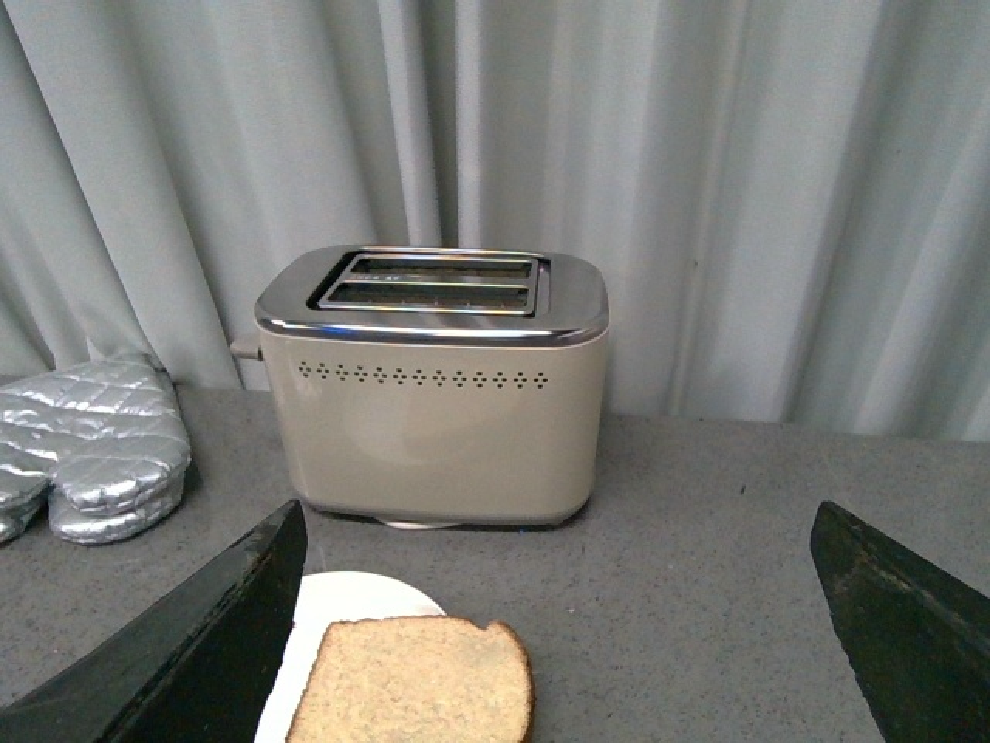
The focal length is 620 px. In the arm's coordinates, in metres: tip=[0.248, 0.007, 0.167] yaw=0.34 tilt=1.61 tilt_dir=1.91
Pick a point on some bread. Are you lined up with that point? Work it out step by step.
Bread: pixel (435, 680)
Spot straight below the gripper: below the image
Gap right in the image ≈ -0.050 m
Gap up in the image ≈ 0.149 m
Image right, in the arm's axes = (cos(yaw), sin(yaw)) = (cos(0.34), sin(0.34)) = (0.943, 0.333)
Image up, in the arm's axes = (-sin(yaw), cos(yaw)) = (-0.333, 0.943)
Move = gap right × image right + gap up × image up = -0.050 × (0.943, 0.333) + 0.149 × (-0.333, 0.943) = (-0.097, 0.124) m
Target = tip + move = (0.248, 0.007) + (-0.097, 0.124) = (0.151, 0.131) m
Distance to move = √((-0.097)² + 0.124²) = 0.157 m
Lined up (within 0.02 m)? 0.157 ≥ 0.02, so no
